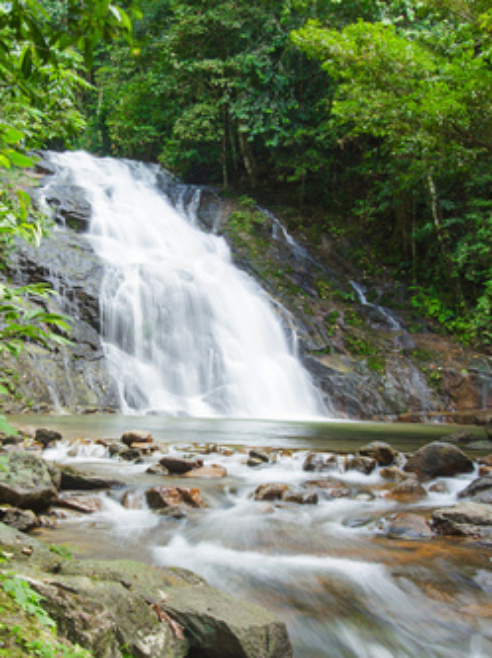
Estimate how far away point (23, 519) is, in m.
4.71
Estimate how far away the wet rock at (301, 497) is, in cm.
634.0
